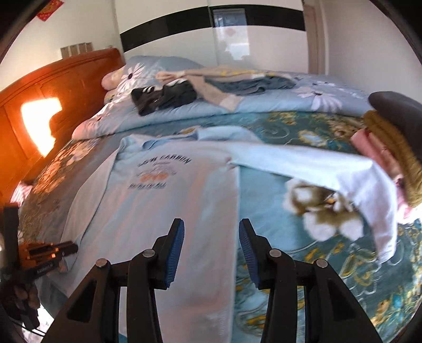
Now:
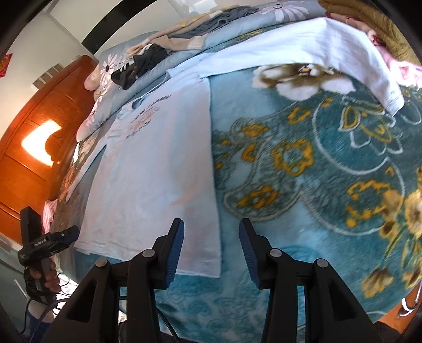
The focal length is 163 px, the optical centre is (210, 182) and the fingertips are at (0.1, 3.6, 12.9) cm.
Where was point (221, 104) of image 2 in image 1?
[248, 217]
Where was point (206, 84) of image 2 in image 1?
[237, 175]
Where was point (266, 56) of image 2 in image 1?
[302, 171]
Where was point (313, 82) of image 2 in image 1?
[334, 220]
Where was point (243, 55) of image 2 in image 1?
[283, 161]
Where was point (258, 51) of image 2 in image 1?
[299, 164]
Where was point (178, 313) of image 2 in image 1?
out of view
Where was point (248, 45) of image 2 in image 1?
[294, 156]
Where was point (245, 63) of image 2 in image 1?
[280, 168]
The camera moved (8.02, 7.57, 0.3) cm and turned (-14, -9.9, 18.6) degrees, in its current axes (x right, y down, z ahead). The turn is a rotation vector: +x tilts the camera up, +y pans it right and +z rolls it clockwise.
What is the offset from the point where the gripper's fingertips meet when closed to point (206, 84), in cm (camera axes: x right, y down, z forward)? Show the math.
Same point in image 1: (237, 175)
Lens distortion: noticeable, but triangulation still works here
Without the rotation = (237, 175) rotated by (14, 9.9, -18.6) degrees = (258, 119)
Parallax in x = 258 − 206 = 52 px
Pixels from centre = 258 − 210 = 48 px
Depth = (focal length × move right − pixels from centre × move ahead) ÷ parallax = (163 × 8.02 − 48 × 0.3) ÷ 52 = (1307.26 − 14.4) ÷ 52 = 1292.86 ÷ 52 = 24.9 cm
Right of the camera ≈ -0.7 cm
Down from the camera ≈ -17.2 cm
Offset = (right, down, depth) − fingertips = (-0.7, -17.2, 24.9) − (0.1, 3.6, 12.9) = (-0.8, -20.8, 12.0) cm
Would closing now pinch that exact spot? no
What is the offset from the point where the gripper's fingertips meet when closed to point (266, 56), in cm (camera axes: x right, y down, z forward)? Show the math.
Same point in image 1: (302, 171)
Lens distortion: noticeable, but triangulation still works here
Without the rotation = (302, 171) rotated by (14, 9.9, -18.6) degrees = (335, 85)
Parallax in x = 335 − 266 = 69 px
Pixels from centre = 335 − 210 = 125 px
Depth = (focal length × move right − pixels from centre × move ahead) ÷ parallax = (163 × 8.02 − 125 × 0.3) ÷ 69 = (1307.26 − 37.5) ÷ 69 = 1269.76 ÷ 69 = 18.4 cm
Right of the camera ≈ 8.6 cm
Down from the camera ≈ -19.3 cm
Offset = (right, down, depth) − fingertips = (8.6, -19.3, 18.4) − (0.1, 3.6, 12.9) = (8.5, -22.9, 5.5) cm
Would closing now pinch that exact spot? no
